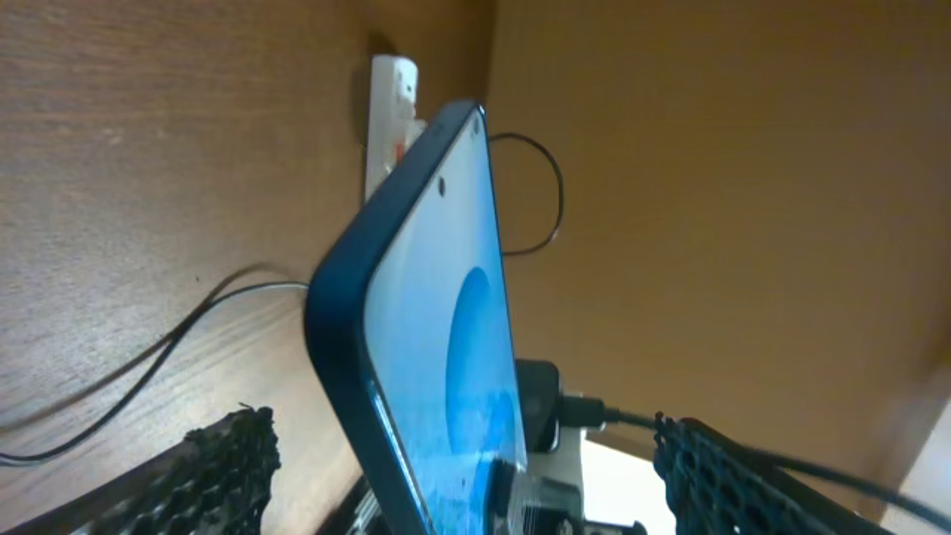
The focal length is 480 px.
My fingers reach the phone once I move 0.009 meters left, 0.033 meters up and 0.012 meters back.
